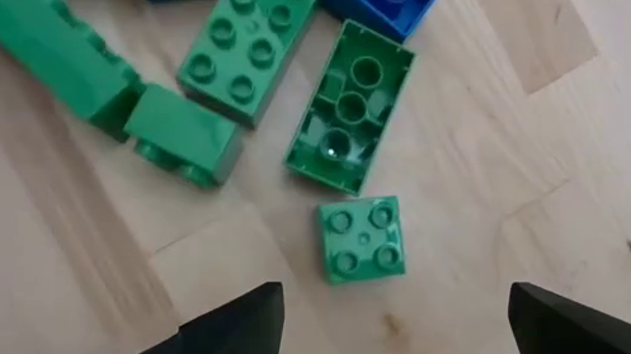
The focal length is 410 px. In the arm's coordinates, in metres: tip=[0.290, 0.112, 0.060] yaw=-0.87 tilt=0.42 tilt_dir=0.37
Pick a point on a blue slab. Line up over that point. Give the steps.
Blue slab: pixel (391, 13)
Going straight down, the gripper lands at: (369, 274)
Error right in the picture ~ 0.010 m
Error up in the picture ~ 0.108 m
Picture right, in the arm's axes = (cos(yaw), sin(yaw)) = (cos(-0.87), sin(-0.87)) = (0.645, -0.764)
Picture up, in the arm's axes = (-sin(yaw), cos(yaw)) = (0.764, 0.645)
Move = error right * picture right + error up * picture up = 0.010 * (0.645, -0.764) + 0.108 * (0.764, 0.645) = (0.089, 0.062) m
Goal = tip + move = (0.290, 0.112) + (0.089, 0.062) = (0.379, 0.174) m
Distance to move = sqrt(0.089**2 + 0.062**2) = 0.108 m
Already lined up (within 0.02 m)? 0.108 >= 0.02, so no
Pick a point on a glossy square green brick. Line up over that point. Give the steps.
Glossy square green brick: pixel (361, 225)
Going straight down, the gripper lands at: (369, 274)
Error right in the picture ~ -0.003 m
Error up in the picture ~ 0.020 m
Picture right, in the arm's axes = (cos(yaw), sin(yaw)) = (cos(-0.87), sin(-0.87)) = (0.645, -0.764)
Picture up, in the arm's axes = (-sin(yaw), cos(yaw)) = (0.764, 0.645)
Move = error right * picture right + error up * picture up = -0.003 * (0.645, -0.764) + 0.020 * (0.764, 0.645) = (0.013, 0.015) m
Goal = tip + move = (0.290, 0.112) + (0.013, 0.015) = (0.303, 0.127) m
Distance to move = sqrt(0.013**2 + 0.015**2) = 0.01985 m
Already lined up (within 0.02 m)? 0.01985 < 0.02, so yes
